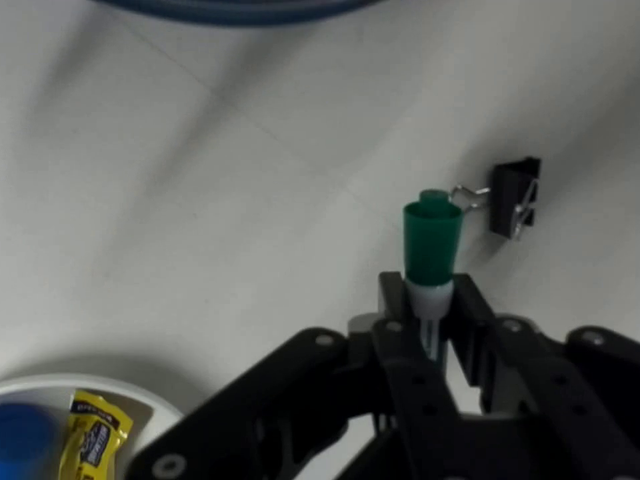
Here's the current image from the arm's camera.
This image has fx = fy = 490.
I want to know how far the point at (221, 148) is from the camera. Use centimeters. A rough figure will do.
Close to 18 cm.
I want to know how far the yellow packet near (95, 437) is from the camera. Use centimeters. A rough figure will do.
Close to 21 cm.
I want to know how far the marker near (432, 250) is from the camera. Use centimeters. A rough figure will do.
Close to 15 cm.
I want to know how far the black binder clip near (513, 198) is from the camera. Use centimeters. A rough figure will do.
Close to 20 cm.
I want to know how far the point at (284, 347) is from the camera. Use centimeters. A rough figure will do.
Close to 12 cm.
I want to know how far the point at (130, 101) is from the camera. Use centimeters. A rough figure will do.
Close to 17 cm.
